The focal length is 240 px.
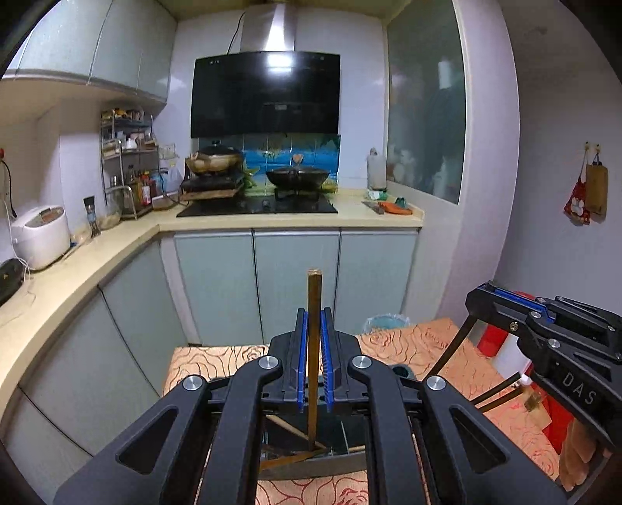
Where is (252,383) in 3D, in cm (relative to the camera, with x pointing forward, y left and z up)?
(6.8, 1.9, -4.0)

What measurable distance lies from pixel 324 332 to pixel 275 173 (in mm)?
1057

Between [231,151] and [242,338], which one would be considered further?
[242,338]

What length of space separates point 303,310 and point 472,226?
0.90m

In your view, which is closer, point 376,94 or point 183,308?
point 183,308

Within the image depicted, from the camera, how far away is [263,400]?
65 mm

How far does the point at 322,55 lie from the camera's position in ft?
3.29

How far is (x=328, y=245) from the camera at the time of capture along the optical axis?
1029mm

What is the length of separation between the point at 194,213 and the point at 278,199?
17.53 inches

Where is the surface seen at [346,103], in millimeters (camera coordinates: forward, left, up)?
(1253, -223, 954)

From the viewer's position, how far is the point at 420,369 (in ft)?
1.31

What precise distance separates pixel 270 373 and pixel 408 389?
0.05 metres

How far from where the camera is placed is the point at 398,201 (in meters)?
1.13

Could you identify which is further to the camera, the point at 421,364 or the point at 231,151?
the point at 231,151

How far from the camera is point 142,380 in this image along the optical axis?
66.4cm

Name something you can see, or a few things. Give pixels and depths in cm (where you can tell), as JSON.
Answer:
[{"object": "dark utensil holder", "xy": [311, 458], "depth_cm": 17.2}, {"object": "counter", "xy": [78, 264]}, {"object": "brown wooden chopstick", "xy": [313, 295], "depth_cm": 11.0}, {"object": "stove", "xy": [257, 208], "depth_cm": 106.5}]

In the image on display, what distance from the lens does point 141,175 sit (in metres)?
1.06

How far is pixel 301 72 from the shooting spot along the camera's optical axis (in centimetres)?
104.5
